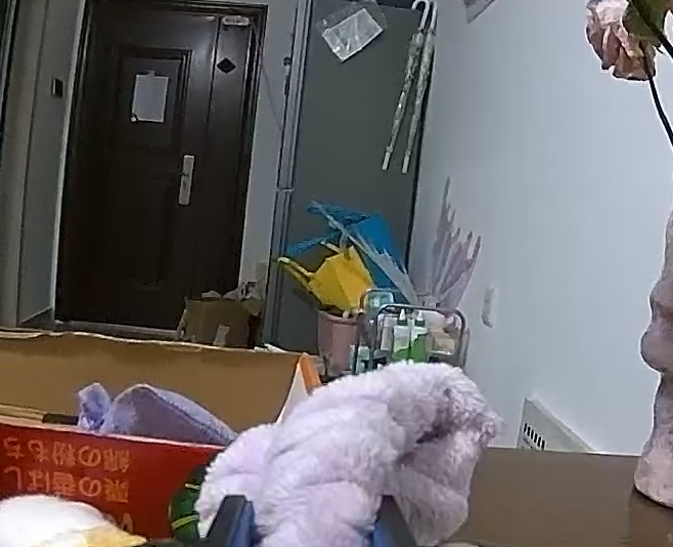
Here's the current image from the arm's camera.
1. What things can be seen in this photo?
In view are a fluffy lilac cloth, a red and brown cardboard box with purple fabric in it, a dark door, umbrellas, bottles on a rack, and a pink flower.
2. Point [441, 120] is it farther from camera than point [630, 95]?
yes
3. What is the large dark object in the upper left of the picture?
It is a dark brown door with a silver handle.
4. Estimate the camera's range to the fluffy lilac cloth at pixel [359, 467]. I need it in m. Number only.
0.13
5. From the camera, how far is point [448, 157]? I need it in m. Number only.
2.58
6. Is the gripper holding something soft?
Yes, it is.
7. Judge whether point [311, 149] lies more than 7 m away from the camera.
no
